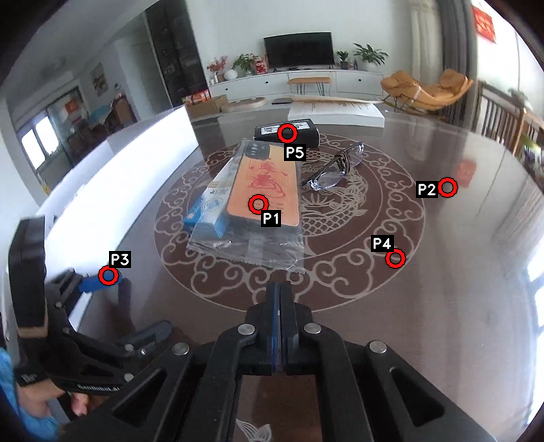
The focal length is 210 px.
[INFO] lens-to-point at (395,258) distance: 17.2 cm
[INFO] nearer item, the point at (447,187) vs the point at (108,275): the point at (108,275)
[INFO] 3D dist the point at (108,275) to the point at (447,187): 45.3 cm
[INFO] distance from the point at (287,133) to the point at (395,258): 24.0 cm
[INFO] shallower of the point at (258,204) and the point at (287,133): the point at (258,204)
